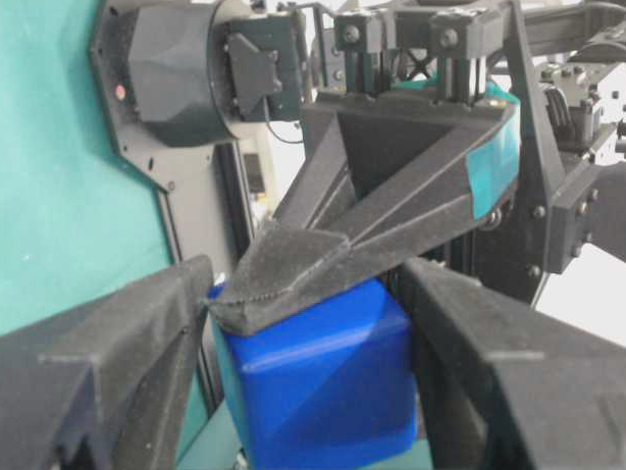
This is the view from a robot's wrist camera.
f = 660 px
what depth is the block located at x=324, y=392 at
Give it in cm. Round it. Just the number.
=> 14
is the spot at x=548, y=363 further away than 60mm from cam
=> Yes
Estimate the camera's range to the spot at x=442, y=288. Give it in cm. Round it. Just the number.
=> 13
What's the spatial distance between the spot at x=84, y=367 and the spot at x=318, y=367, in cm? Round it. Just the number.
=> 6
